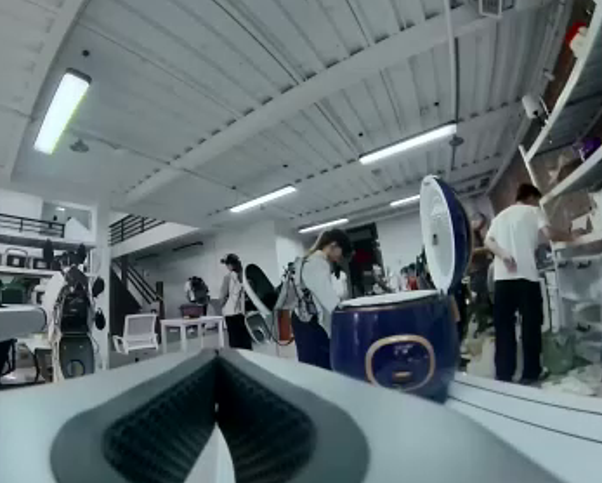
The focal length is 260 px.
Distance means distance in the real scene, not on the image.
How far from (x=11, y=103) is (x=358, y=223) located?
5.884 metres

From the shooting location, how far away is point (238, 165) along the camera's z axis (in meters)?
3.546

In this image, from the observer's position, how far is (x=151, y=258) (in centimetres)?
478.6

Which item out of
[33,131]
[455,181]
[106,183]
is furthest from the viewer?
[455,181]

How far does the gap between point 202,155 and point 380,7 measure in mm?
2302

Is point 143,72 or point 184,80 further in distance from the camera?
point 184,80

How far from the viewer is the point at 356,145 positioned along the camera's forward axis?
3.605 m

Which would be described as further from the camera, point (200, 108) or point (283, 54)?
point (200, 108)

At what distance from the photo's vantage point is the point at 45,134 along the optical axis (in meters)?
1.436

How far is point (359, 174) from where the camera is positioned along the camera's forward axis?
452.6 cm

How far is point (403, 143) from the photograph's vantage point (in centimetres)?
296.6

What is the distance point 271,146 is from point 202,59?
62.61 inches

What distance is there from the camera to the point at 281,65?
6.509 feet

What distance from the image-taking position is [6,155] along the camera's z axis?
1.734 metres

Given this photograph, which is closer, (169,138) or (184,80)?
(184,80)

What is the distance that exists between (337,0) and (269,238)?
3938 mm

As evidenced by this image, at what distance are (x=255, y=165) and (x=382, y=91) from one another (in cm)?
193.4

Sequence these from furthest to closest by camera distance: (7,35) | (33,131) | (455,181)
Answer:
(455,181)
(33,131)
(7,35)

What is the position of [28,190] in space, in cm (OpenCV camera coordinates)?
(-376.0, -69.5, 234.5)

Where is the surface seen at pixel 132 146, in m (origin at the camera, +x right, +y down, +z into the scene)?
(-1.917, -1.124, 2.505)

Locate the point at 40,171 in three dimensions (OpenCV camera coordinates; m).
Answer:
(-3.418, -0.938, 2.300)

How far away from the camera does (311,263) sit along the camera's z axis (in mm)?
1929

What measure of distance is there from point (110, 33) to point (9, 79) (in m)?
1.042
